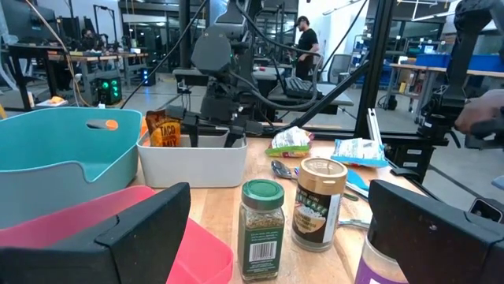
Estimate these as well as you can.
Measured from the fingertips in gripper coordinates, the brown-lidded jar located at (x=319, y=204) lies 7 cm right, 11 cm down and 16 cm forward.
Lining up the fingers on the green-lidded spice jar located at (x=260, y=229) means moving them 0 cm left and 11 cm down.
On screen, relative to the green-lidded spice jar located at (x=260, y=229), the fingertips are higher.
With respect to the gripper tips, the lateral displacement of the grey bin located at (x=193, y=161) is 11 cm left.
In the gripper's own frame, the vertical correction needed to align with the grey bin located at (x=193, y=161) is 12 cm down.
